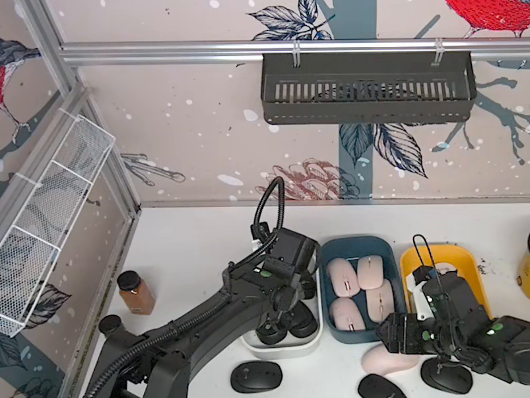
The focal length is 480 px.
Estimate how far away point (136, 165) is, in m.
1.190
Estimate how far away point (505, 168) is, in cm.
121.0
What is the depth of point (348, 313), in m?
0.982
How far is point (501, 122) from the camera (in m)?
1.111
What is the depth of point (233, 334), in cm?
59.8
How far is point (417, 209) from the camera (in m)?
1.248
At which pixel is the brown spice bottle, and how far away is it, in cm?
(139, 296), 97.8 cm
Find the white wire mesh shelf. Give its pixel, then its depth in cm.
(4, 297), 73.3 cm
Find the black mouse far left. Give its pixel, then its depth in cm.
(247, 376), 90.4 cm
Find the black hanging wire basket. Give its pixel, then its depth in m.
(344, 88), 1.069 m
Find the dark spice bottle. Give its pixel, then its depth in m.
(109, 325), 0.893 m
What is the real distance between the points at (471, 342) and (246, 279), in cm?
31.9
